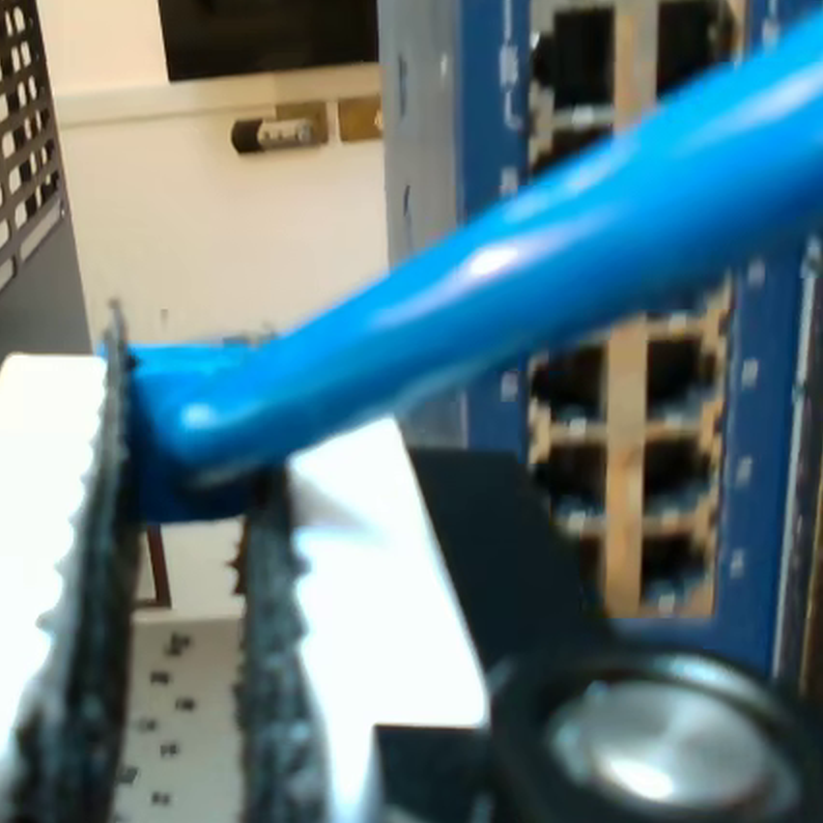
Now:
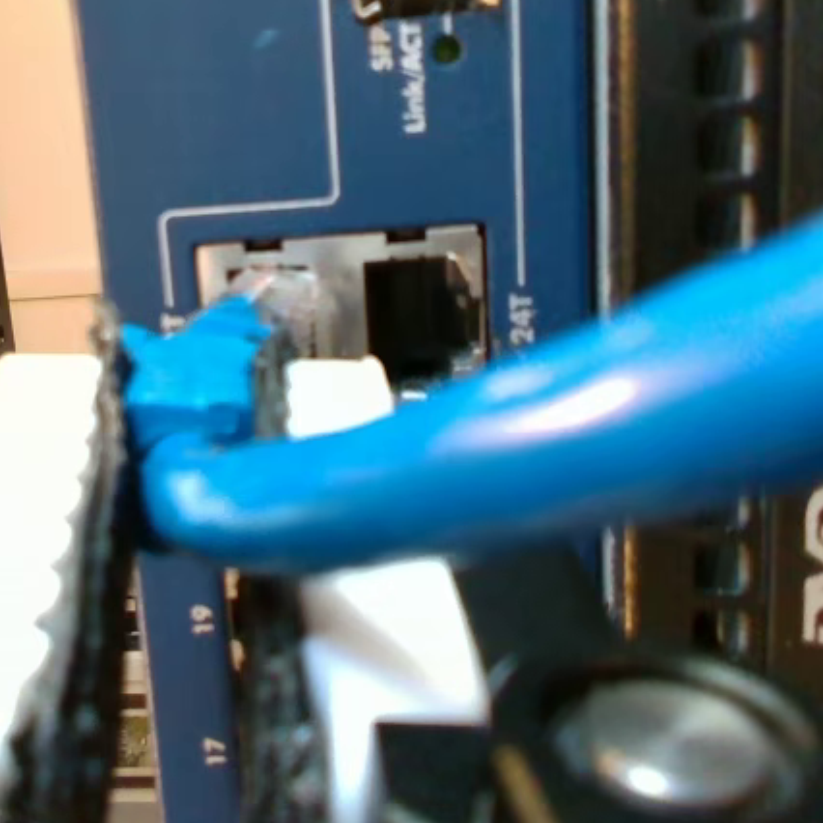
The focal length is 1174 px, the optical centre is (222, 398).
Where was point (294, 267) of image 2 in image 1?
[605, 5]
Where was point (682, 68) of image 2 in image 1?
out of view
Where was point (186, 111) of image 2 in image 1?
out of view
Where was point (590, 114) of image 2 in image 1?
out of view
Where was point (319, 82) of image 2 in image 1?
out of view
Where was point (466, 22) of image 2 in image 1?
out of view
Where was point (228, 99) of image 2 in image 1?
out of view
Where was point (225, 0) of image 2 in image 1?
out of view
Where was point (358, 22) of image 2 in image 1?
out of view
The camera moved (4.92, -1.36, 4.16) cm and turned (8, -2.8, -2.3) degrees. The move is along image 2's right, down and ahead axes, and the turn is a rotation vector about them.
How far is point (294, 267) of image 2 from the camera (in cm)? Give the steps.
Match in image 1: (605, 5)
Lens distortion: small
Without the rotation = (605, 5) rotated by (-8, 2.8, 2.3) degrees = (667, 191)
Parallax in x = 667 - 294 = 373 px
Pixels from centre = 667 - 222 = 445 px
Depth = (focal length * move right - pixels from centre * move ahead) / parallax = (1174 * 4.92 - 445 * 4.16) / 373 = (5776.08 - 1851.2) / 373 = 3924.88 / 373 = 10.5 cm
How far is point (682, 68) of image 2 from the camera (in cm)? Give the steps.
Match in image 1: out of view, so can't triangulate
Estimated depth ~ 8.7 cm
